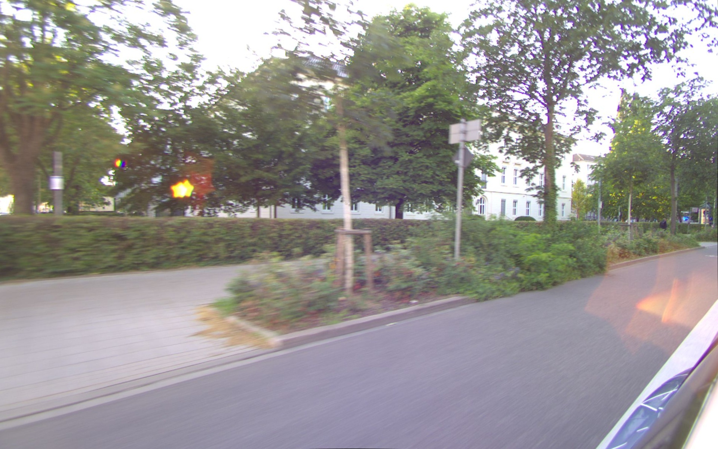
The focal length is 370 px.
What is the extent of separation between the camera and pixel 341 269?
6.33m

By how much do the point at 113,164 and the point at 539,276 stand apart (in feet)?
57.4

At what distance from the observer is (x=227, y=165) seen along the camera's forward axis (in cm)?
1451

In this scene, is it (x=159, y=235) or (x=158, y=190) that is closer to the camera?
(x=159, y=235)

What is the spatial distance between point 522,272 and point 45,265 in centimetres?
1031

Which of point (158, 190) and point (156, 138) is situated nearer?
point (158, 190)

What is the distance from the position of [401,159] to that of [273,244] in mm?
8317

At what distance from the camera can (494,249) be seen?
875 centimetres

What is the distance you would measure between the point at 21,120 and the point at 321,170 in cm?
1168

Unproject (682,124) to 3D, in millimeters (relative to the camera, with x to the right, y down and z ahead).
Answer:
(18306, -5149, 20696)

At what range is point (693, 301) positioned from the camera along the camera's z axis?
23.0 ft

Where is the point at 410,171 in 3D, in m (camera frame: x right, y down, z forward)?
(2.59, -2.15, 17.26)

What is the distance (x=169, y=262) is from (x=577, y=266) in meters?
11.2

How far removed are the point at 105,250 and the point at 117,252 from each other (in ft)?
0.83

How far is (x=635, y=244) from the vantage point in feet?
48.5

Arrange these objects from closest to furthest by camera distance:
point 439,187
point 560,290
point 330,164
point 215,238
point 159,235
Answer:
1. point 560,290
2. point 159,235
3. point 215,238
4. point 439,187
5. point 330,164

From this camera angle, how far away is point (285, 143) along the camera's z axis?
14.9 metres

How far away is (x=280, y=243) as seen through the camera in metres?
11.5

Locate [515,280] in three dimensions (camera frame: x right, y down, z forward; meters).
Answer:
(3.53, 1.27, 8.10)

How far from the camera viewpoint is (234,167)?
14.7 meters

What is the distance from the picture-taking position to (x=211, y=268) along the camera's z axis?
9.70m

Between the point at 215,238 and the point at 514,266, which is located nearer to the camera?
the point at 514,266

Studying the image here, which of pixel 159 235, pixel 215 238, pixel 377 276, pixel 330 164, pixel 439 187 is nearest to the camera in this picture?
pixel 377 276
